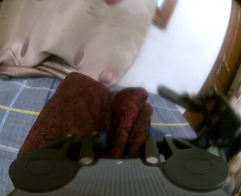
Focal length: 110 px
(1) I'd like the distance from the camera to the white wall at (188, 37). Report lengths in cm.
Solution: 44.8cm
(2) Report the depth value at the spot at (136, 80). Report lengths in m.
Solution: 0.559m
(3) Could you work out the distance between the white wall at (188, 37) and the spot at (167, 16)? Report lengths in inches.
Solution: 7.6in
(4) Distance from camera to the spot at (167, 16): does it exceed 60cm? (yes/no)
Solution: no
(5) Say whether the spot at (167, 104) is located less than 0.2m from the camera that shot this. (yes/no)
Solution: no
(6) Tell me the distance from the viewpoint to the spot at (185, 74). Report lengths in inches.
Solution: 23.2in
